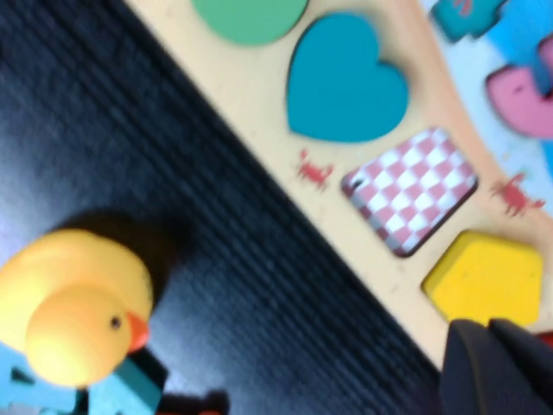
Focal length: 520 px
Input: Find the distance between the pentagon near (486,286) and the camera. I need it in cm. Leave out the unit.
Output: 15.1
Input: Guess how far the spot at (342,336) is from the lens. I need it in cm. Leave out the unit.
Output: 17.0
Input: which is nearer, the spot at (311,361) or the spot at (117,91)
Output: spot at (117,91)
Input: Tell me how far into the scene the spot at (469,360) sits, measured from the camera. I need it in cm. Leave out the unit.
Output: 9.5
